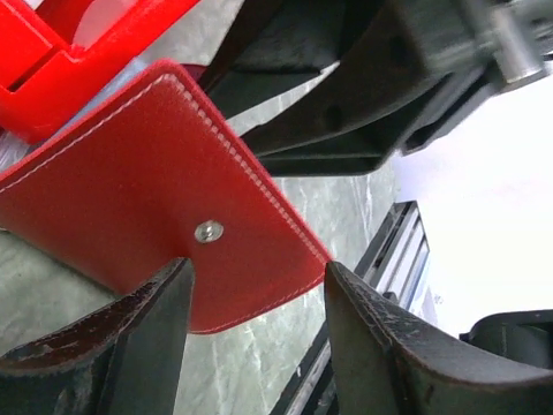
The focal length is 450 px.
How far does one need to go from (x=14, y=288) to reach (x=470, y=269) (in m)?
0.58

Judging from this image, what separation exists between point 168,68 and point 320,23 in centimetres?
7.6

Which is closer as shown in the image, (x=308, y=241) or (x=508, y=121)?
(x=308, y=241)

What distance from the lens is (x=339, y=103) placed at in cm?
13.2

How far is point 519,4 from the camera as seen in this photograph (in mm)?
105

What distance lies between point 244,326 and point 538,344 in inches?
7.51

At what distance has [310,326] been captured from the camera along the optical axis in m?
0.30

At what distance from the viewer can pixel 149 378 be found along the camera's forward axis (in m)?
0.09

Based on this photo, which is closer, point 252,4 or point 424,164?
point 252,4

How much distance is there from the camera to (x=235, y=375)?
0.23 meters

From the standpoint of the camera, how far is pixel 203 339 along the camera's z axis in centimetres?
21.3

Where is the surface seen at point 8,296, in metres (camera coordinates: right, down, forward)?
(-0.085, 0.028, 0.139)

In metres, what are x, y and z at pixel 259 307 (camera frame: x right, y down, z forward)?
(-0.007, 0.039, 0.176)

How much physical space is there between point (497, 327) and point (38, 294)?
285mm

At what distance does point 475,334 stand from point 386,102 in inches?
10.02

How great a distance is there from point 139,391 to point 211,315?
0.09 metres

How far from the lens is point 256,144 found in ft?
0.52

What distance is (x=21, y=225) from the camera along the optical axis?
13.1 cm

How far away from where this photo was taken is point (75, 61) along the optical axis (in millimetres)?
116

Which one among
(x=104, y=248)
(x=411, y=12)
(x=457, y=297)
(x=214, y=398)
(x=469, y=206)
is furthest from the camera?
(x=457, y=297)

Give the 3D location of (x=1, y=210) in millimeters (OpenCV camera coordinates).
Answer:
(-78, 1, 125)

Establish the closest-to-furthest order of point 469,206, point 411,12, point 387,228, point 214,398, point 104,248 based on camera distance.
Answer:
point 411,12, point 104,248, point 214,398, point 387,228, point 469,206

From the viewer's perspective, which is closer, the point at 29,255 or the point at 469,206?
the point at 29,255
